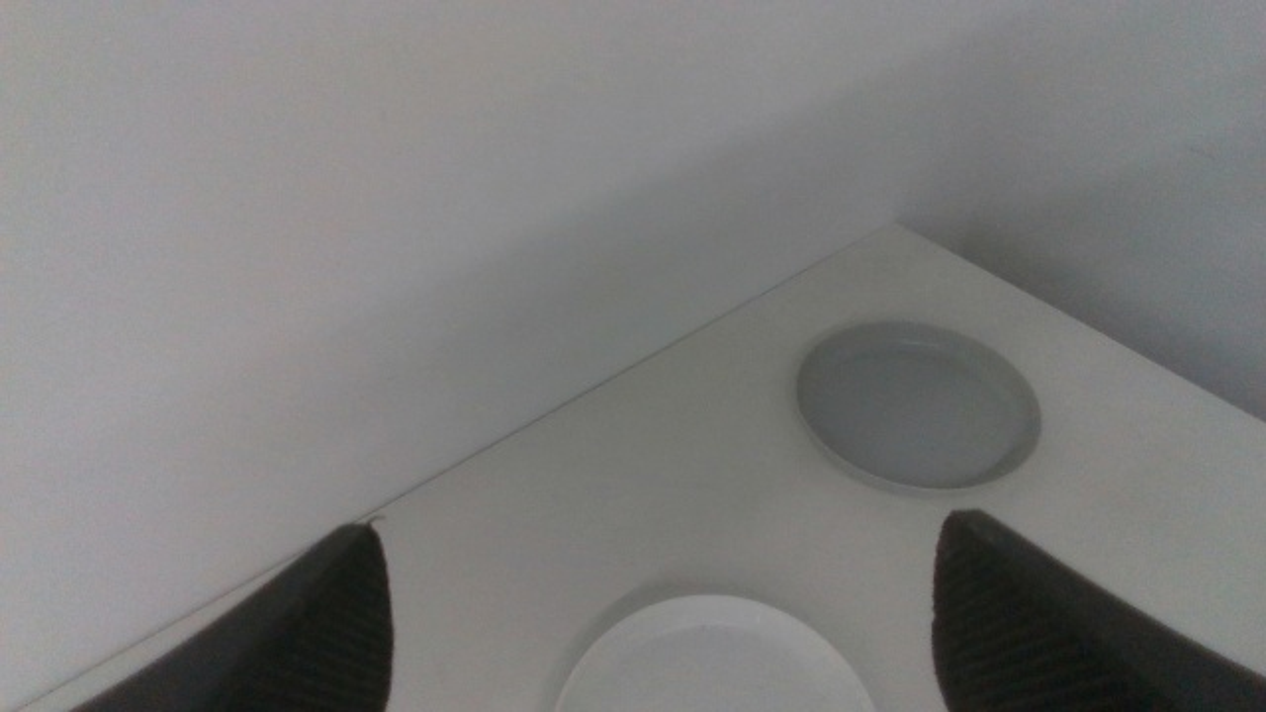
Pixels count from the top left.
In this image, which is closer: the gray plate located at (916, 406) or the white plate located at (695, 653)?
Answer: The white plate
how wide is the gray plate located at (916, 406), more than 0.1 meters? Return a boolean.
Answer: True
